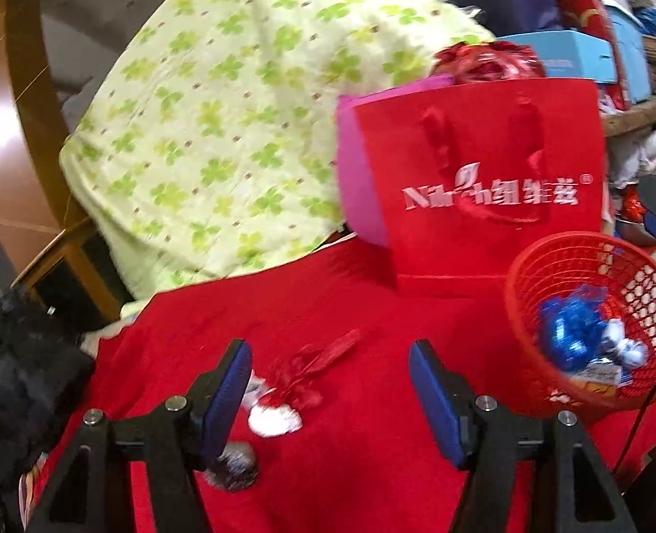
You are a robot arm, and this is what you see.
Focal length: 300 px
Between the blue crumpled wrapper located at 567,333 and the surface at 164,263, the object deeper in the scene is the surface at 164,263.
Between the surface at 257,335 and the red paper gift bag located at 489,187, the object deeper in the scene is the surface at 257,335.
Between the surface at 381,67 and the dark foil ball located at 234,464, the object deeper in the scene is the surface at 381,67.
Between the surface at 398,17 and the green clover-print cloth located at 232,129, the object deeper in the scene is the green clover-print cloth located at 232,129.
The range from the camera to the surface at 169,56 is 792 millimeters.
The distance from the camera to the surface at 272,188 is 999 millimeters.
